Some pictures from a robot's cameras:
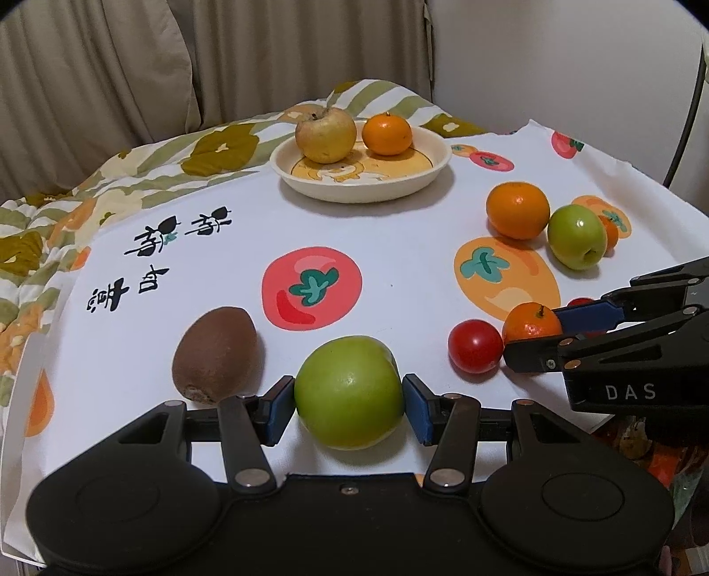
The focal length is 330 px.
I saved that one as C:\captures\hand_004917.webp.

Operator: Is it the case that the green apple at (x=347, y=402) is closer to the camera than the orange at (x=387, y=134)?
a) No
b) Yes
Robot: b) Yes
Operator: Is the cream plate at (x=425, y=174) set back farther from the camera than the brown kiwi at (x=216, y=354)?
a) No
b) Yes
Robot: b) Yes
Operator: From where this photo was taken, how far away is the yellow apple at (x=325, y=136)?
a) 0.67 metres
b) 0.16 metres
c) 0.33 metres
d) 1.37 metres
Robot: c) 0.33 metres
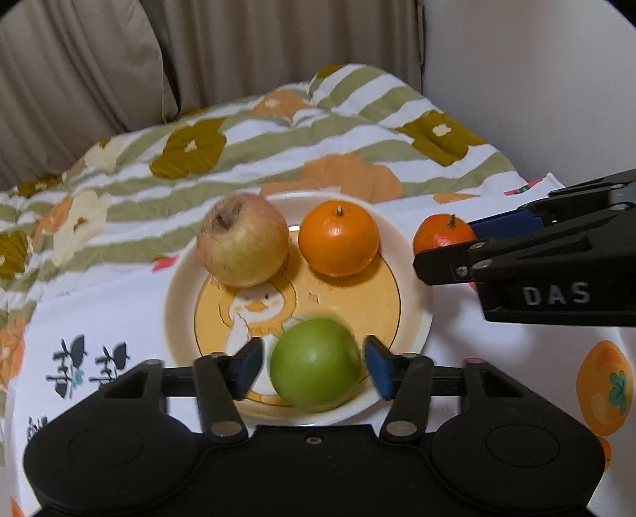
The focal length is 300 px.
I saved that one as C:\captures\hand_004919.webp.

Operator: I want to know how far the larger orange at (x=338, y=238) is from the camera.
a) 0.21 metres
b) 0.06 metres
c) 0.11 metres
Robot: a) 0.21 metres
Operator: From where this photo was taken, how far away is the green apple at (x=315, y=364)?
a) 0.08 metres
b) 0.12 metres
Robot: b) 0.12 metres
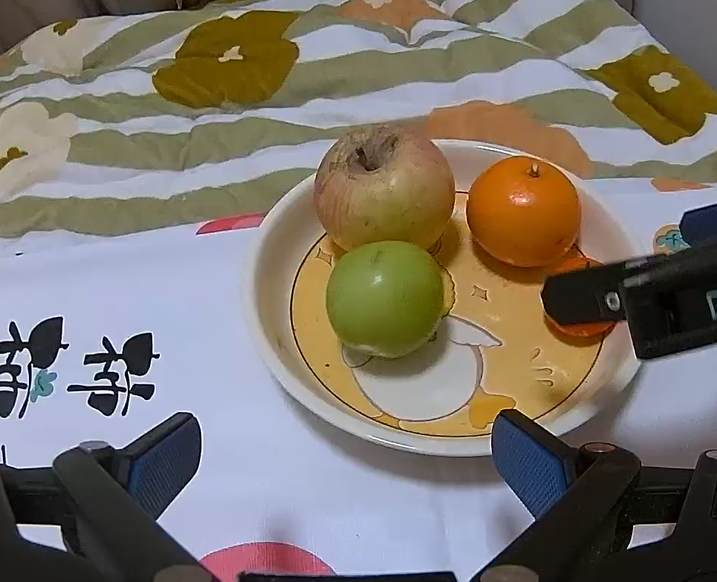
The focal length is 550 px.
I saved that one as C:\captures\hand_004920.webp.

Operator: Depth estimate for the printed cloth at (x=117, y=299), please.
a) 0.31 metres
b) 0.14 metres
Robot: a) 0.31 metres
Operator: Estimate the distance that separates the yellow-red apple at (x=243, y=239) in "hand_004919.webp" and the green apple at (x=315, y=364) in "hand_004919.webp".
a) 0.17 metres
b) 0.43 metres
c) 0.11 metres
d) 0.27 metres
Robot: c) 0.11 metres
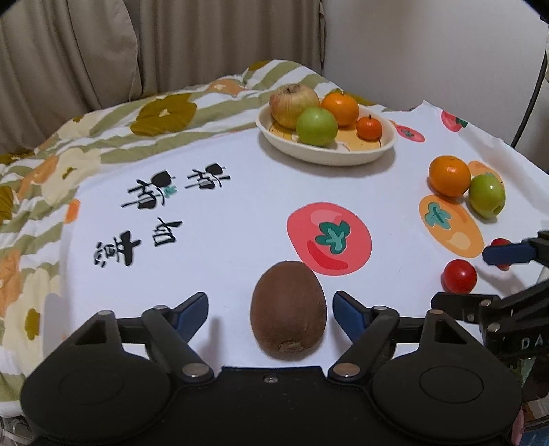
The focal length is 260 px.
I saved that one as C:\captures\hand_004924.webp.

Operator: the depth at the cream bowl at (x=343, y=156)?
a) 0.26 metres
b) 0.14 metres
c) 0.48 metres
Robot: a) 0.26 metres
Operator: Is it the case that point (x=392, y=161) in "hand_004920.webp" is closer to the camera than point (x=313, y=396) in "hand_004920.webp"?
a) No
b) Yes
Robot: a) No
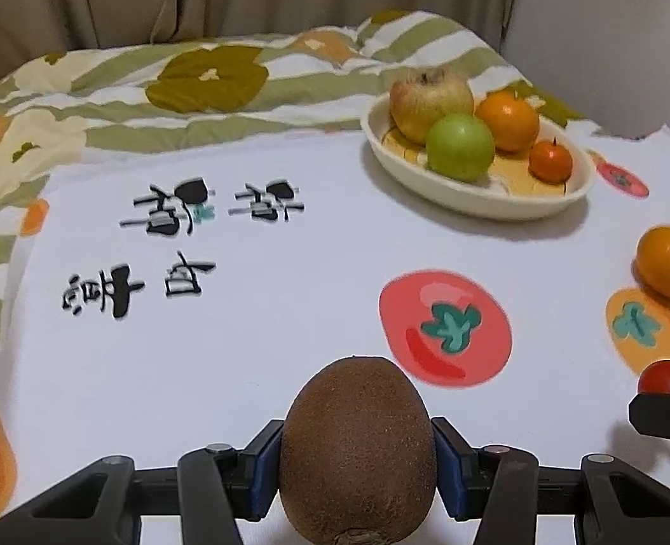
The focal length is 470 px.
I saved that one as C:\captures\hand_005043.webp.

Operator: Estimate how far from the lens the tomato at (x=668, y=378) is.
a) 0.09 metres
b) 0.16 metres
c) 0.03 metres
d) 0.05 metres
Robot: b) 0.16 metres
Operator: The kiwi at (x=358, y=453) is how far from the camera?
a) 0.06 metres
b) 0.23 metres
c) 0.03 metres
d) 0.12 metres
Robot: d) 0.12 metres
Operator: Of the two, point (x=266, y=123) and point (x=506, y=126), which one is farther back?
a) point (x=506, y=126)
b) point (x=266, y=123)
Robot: b) point (x=266, y=123)
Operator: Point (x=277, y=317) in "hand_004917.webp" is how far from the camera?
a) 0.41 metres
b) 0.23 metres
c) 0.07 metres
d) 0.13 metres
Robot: b) 0.23 metres
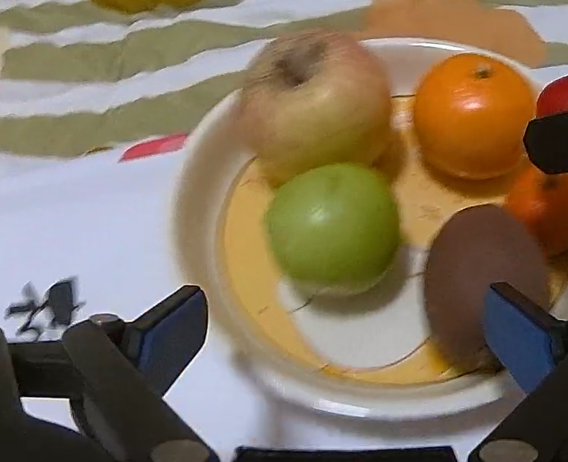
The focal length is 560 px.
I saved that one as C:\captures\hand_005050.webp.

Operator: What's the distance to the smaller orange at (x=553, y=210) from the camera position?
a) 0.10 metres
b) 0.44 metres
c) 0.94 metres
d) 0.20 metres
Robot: d) 0.20 metres
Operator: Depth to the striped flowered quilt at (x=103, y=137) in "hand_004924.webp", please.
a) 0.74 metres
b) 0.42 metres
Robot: a) 0.74 metres
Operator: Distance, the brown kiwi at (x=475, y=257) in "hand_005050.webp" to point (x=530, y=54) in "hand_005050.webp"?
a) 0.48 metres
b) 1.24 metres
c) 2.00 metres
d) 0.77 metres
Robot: a) 0.48 metres
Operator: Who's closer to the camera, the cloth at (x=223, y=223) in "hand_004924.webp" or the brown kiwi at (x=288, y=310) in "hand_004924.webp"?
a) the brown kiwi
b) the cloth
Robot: a) the brown kiwi
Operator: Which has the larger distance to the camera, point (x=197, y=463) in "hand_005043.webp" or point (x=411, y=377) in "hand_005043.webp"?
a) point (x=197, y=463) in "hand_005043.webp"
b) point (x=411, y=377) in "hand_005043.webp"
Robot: b) point (x=411, y=377) in "hand_005043.webp"
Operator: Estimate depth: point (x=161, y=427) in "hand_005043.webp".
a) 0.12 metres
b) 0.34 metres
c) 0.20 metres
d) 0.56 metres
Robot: c) 0.20 metres
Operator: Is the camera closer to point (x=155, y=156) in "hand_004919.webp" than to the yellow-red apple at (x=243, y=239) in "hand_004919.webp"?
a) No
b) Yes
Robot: a) No
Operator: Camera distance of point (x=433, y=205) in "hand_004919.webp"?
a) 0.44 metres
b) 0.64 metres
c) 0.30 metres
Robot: c) 0.30 metres
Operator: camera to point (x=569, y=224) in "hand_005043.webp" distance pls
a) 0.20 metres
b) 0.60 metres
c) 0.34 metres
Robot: c) 0.34 metres
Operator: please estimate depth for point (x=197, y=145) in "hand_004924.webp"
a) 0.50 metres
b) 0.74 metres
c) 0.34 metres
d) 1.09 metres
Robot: c) 0.34 metres
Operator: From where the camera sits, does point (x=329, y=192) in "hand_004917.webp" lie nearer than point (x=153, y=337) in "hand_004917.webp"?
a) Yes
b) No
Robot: b) No
